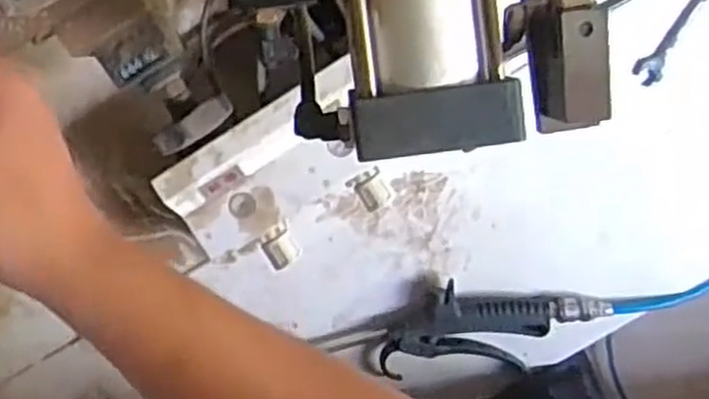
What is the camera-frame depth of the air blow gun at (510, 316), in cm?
73.0
